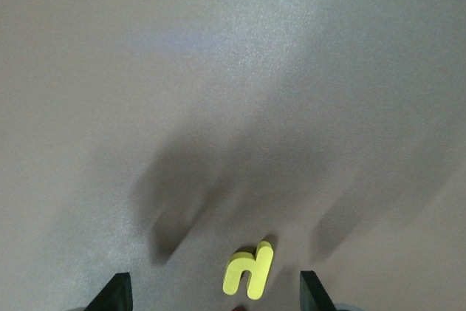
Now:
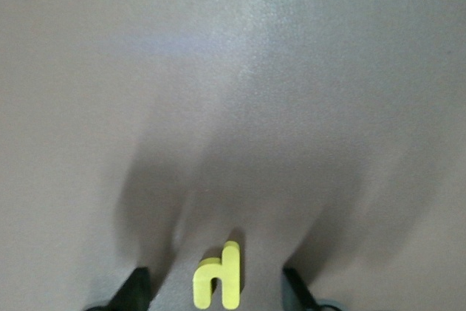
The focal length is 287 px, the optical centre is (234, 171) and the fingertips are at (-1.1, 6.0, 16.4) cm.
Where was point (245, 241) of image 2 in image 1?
[277, 242]
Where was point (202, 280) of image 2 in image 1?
[235, 270]
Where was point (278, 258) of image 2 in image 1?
[305, 260]
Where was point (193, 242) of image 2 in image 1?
[230, 236]
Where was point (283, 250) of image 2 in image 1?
[310, 253]
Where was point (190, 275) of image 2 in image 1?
[223, 264]
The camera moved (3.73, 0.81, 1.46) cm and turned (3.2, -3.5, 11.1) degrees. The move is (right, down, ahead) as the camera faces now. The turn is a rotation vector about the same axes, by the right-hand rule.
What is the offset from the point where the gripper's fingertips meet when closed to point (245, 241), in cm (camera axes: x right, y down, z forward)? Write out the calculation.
In image 1: (277, 242)
Lens distortion: small
Without the rotation = (277, 242) rotated by (-3.2, 3.5, -11.1) degrees = (311, 249)
Shift in x = 311 − 245 = 66 px
Pixels from centre = 311 − 234 = 77 px
Depth = (focal length × move right − pixels from centre × move ahead) ÷ shift = (287 × 3.73 − 77 × 1.46) ÷ 66 = (1070.51 − 112.42) ÷ 66 = 958.09 ÷ 66 = 14.5 cm
Right of the camera = (x − centre x) × depth ÷ focal length = (245 − 234) × 14.5 ÷ 287 = 0.6 cm
Down from the camera = (y − centre y) × depth ÷ focal length = (241 − 171) × 14.5 ÷ 287 = 3.5 cm
Offset = (right, down, depth) − fingertips = (0.6, 3.5, 14.5) − (-1.1, 6.0, 16.4) = (1.7, -2.5, -1.9) cm
Between the fingers? no
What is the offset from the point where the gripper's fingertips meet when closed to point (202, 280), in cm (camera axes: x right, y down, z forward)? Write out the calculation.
In image 1: (235, 270)
Lens distortion: small
Without the rotation = (235, 270) rotated by (-3.2, 3.5, -11.1) degrees = (274, 285)
Shift in x = 274 − 202 = 72 px
Pixels from centre = 274 − 234 = 40 px
Depth = (focal length × move right − pixels from centre × move ahead) ÷ shift = (287 × 3.73 − 40 × 1.46) ÷ 72 = (1070.51 − 58.4) ÷ 72 = 1012.11 ÷ 72 = 14.1 cm
Right of the camera = (x − centre x) × depth ÷ focal length = (202 − 234) × 14.1 ÷ 287 = -1.6 cm
Down from the camera = (y − centre y) × depth ÷ focal length = (280 − 171) × 14.1 ÷ 287 = 5.4 cm
Offset = (right, down, depth) − fingertips = (-1.6, 5.4, 14.1) − (-1.1, 6.0, 16.4) = (-0.5, -0.6, -2.3) cm
Between the fingers? yes
